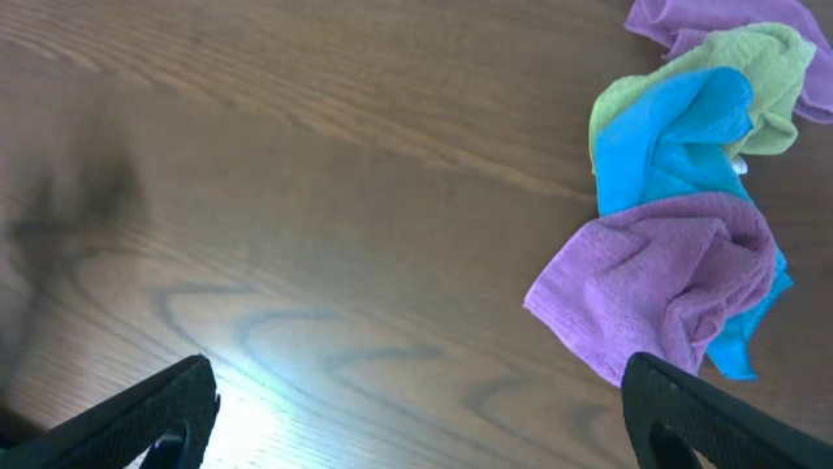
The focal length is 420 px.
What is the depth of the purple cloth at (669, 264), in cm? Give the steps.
Real size: about 19.1 cm
Opposite edges: (584, 360), (732, 195)
Apparent size = sqrt((732 - 584)^2 + (360 - 195)^2) = 222 px
Distance from the camera = focal length * real size / apparent size = 420 * 19.1 / 222 = 36.1 cm
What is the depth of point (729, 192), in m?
0.371
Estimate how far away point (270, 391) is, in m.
0.402
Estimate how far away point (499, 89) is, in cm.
45.8
